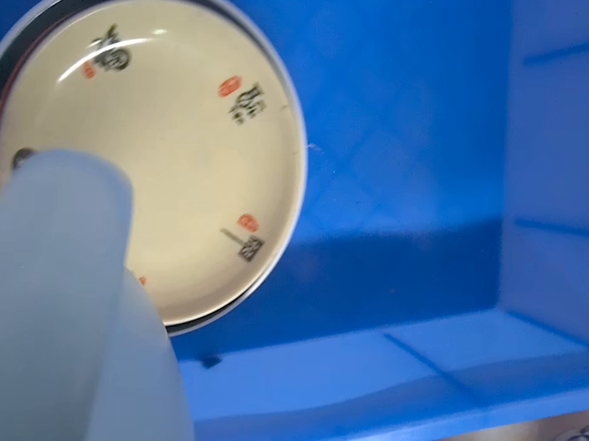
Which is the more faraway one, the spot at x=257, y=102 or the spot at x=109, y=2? The spot at x=257, y=102.
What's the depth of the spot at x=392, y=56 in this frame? Roughly 301mm.
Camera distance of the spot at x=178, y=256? Roughly 231mm.
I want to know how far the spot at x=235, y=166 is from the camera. Roughly 238mm.
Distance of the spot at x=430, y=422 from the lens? Roughly 229mm.
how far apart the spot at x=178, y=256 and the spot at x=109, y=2 Roughly 124mm.
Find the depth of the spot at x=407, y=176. Roughly 317mm.
